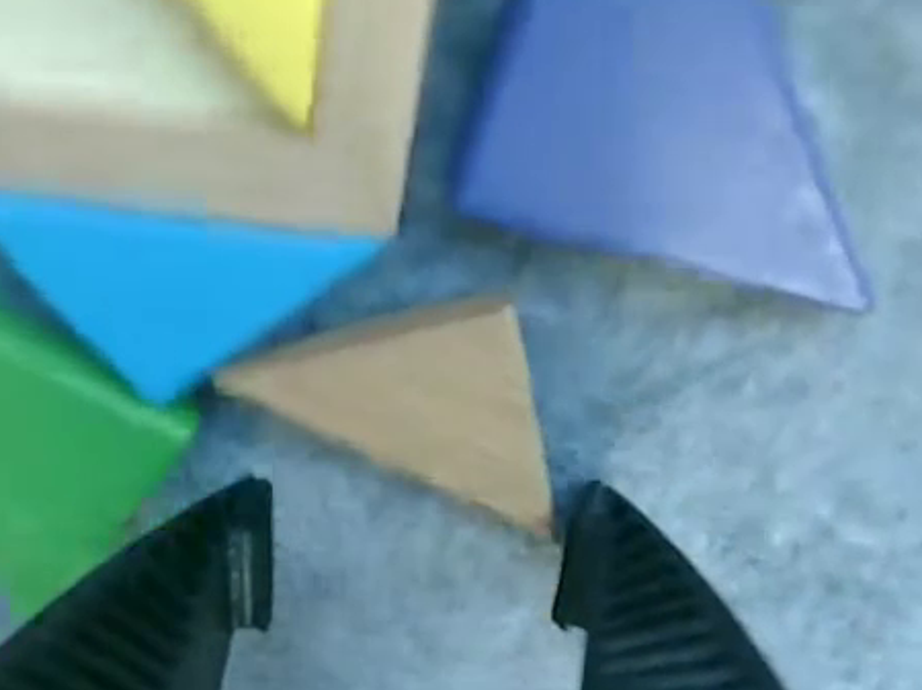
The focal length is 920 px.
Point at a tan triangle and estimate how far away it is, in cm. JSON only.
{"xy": [418, 398], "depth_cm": 10.9}
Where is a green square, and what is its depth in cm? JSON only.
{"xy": [1, 445], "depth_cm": 11.6}
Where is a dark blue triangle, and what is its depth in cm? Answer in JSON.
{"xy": [654, 111], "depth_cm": 9.5}
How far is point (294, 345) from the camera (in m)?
0.114
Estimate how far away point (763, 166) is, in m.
0.098
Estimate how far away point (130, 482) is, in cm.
11.8
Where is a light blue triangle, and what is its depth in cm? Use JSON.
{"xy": [152, 281], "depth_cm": 10.5}
